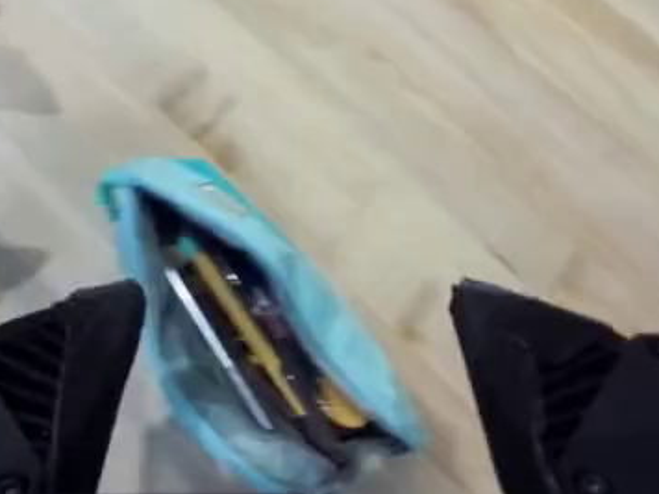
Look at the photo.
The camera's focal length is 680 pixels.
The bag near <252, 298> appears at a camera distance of 40.2 cm.
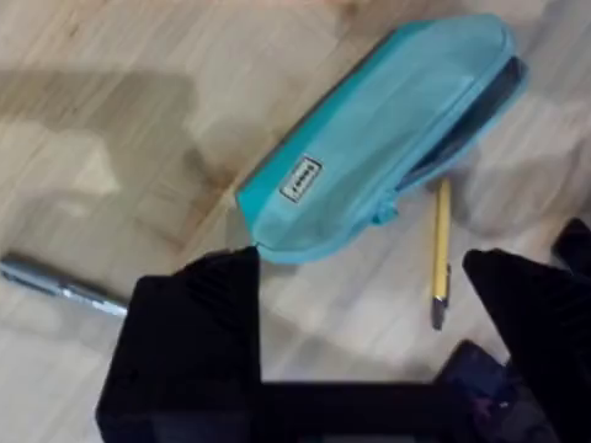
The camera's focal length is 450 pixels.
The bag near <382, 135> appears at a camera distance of 30.2 cm.
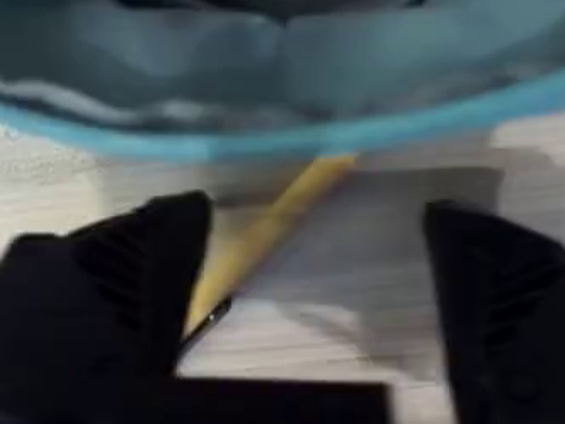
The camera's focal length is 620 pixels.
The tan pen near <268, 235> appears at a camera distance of 20.8 cm.
